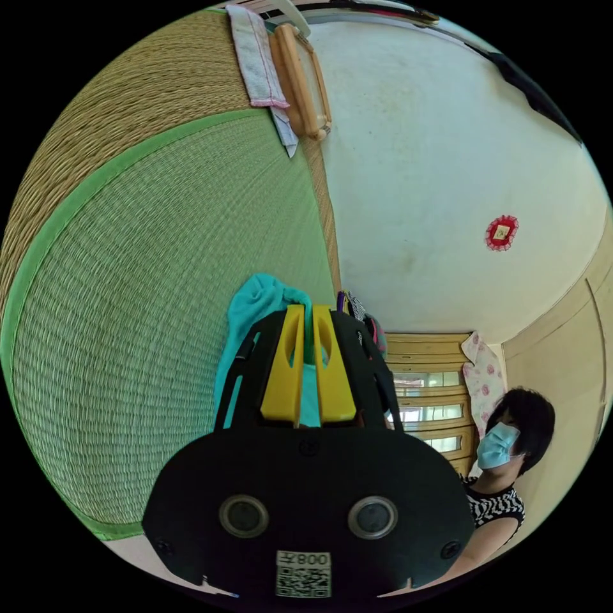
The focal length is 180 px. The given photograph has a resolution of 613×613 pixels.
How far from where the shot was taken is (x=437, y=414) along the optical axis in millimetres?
2258

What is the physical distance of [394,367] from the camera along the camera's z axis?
2790mm

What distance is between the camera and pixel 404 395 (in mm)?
2566

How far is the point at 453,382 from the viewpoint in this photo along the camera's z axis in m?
2.39

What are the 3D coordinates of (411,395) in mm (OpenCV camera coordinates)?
(1729, 1416, 2534)

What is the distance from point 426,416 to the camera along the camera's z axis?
2.30 m

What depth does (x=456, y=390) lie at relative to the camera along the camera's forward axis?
2.30m

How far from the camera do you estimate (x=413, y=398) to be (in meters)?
2.51

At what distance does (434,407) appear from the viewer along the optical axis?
233.0 cm

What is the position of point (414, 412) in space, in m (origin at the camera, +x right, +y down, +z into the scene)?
(1.765, 1.678, 2.403)

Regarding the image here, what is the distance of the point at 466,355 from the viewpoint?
2.45 meters

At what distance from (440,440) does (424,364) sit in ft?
4.59

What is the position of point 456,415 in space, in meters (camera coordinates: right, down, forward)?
(2.520, 1.776, 2.121)
